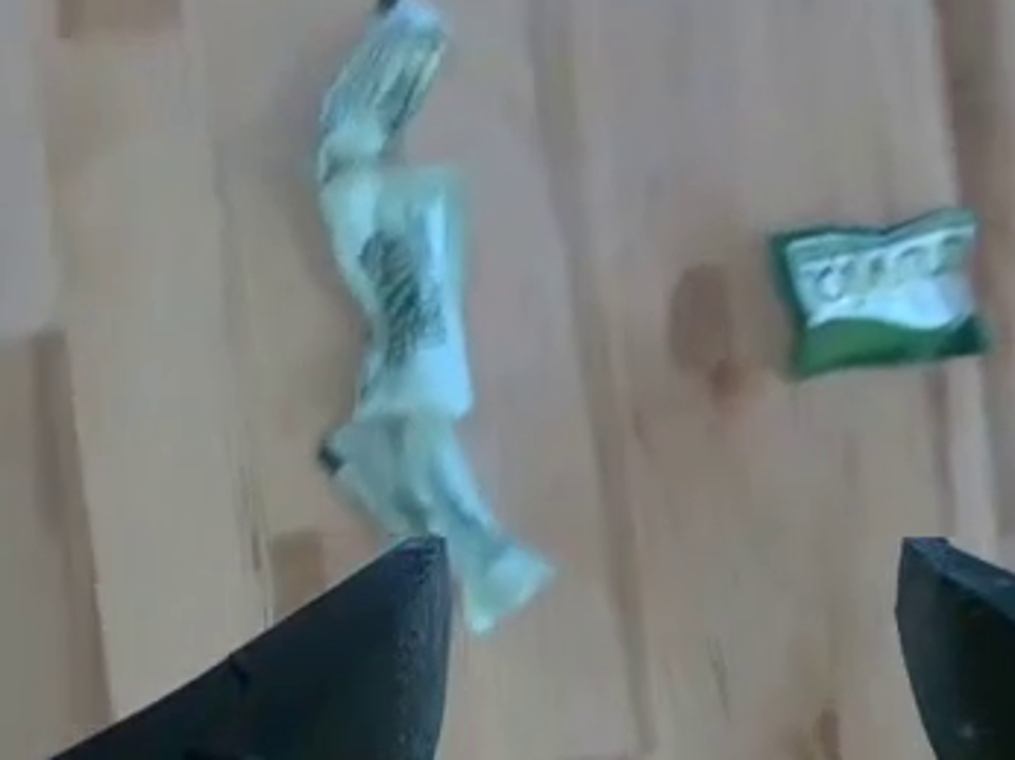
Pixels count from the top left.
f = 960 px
How wide do my fingers need to spread to hold the green packet, in meters? Number only.
0.045
Depth reading at the green packet, in meters? Number only.
0.224
